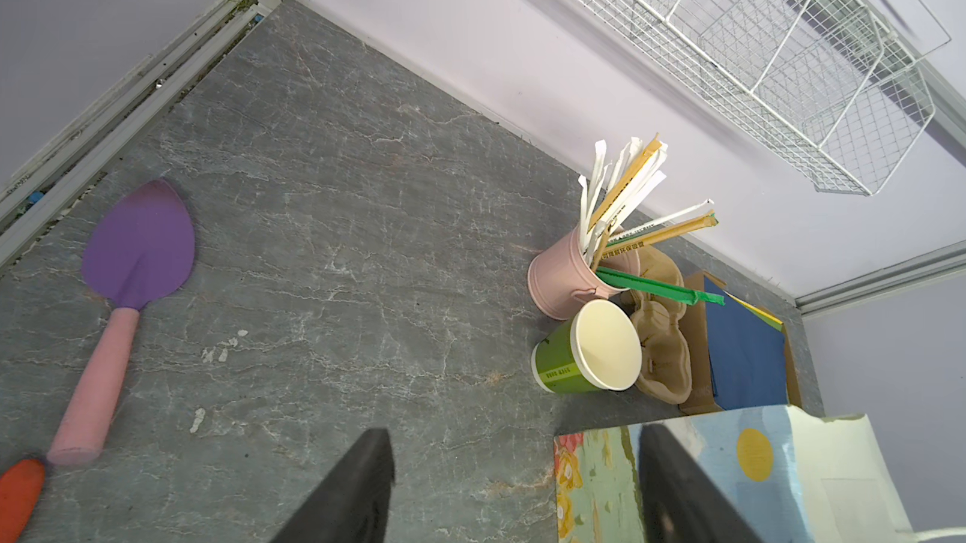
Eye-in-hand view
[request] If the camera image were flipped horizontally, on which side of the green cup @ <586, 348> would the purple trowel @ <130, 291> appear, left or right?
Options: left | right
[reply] right
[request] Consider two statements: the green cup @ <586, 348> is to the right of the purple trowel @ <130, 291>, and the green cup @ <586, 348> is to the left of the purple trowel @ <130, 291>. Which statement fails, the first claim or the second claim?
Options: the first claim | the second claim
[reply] the second claim
